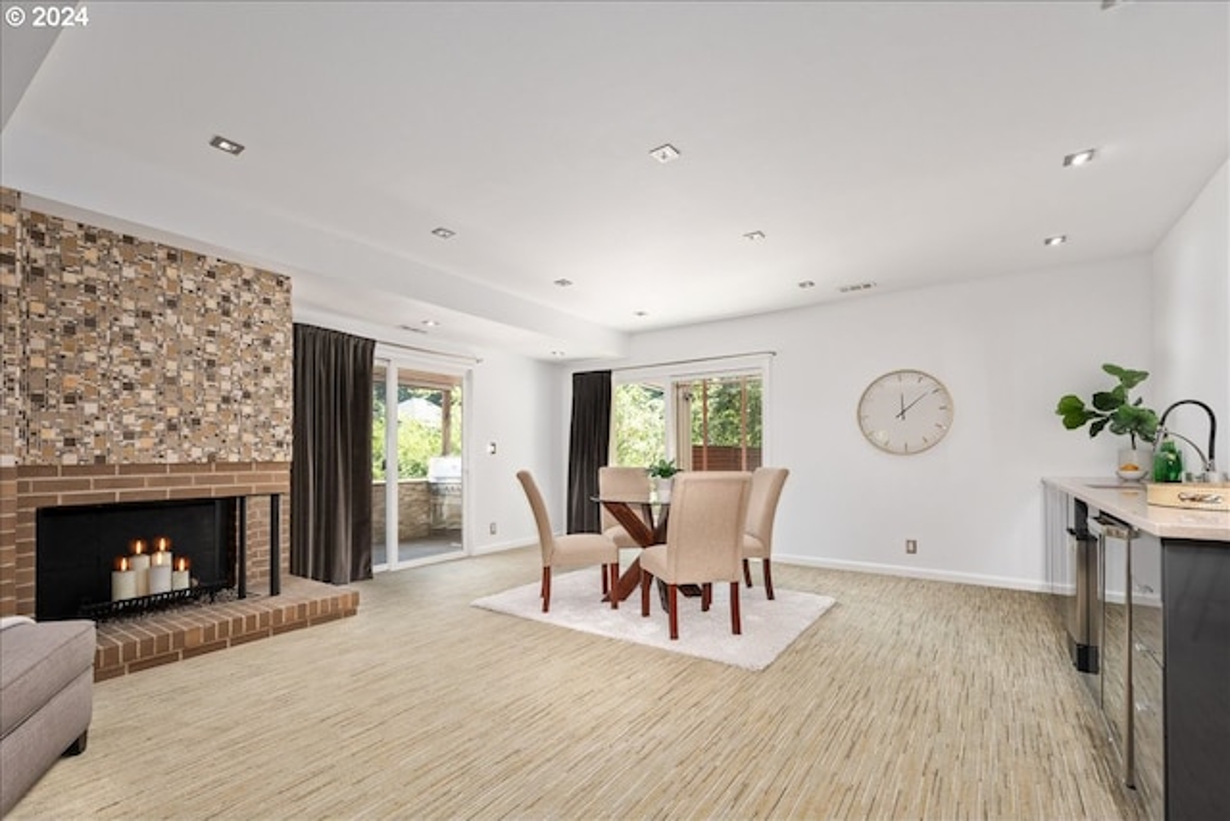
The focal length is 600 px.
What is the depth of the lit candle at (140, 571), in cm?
347.0
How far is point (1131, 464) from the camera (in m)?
4.246
